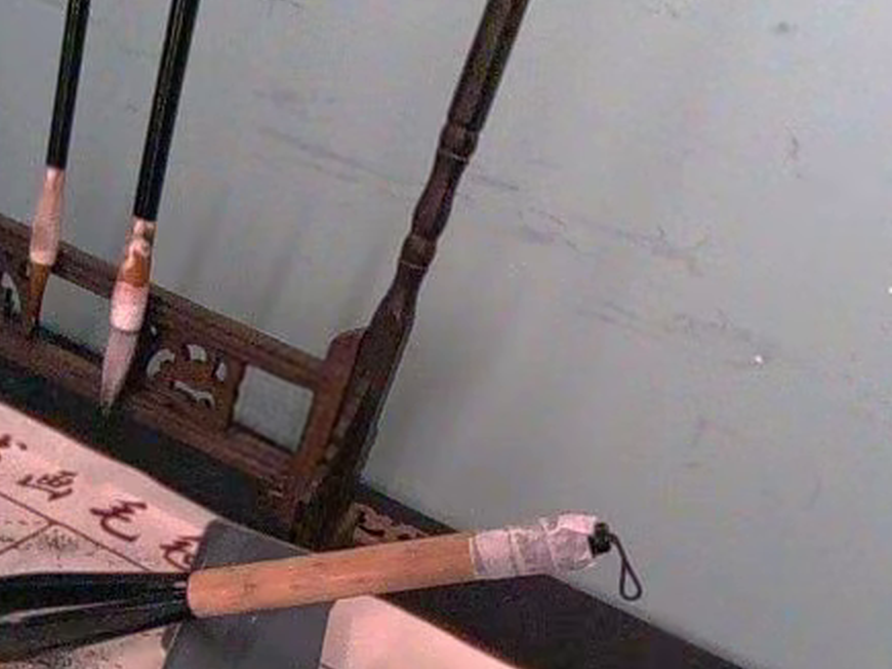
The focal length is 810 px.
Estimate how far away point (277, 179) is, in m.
0.419
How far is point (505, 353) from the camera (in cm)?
41.8
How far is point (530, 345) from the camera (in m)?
0.413
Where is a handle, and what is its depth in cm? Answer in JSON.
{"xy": [552, 544], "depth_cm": 20.9}
